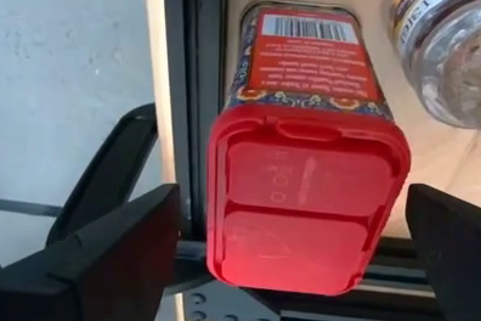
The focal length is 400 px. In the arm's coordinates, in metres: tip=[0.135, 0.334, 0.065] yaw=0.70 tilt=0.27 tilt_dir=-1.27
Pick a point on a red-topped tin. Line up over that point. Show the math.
Red-topped tin: at (305, 155)
Going straight down, the gripper lands at: (299, 201)
Offset right in the picture ≈ 0.001 m
Offset up in the picture ≈ 0.027 m
Picture right, in the arm's axes = (cos(yaw), sin(yaw)) = (cos(0.70), sin(0.70)) = (0.765, 0.644)
Picture up, in the arm's axes = (-sin(yaw), cos(yaw)) = (-0.644, 0.765)
Move = offset right * picture right + offset up * picture up = 0.001 * (0.765, 0.644) + 0.027 * (-0.644, 0.765) = (-0.017, 0.021) m
Goal = tip + move = (0.135, 0.334) + (-0.017, 0.021) = (0.118, 0.355) m
Distance to move = sqrt((-0.017)^2 + 0.021^2) = 0.027 m
Already lined up (within 0.02 m)? 0.027 >= 0.02, so no
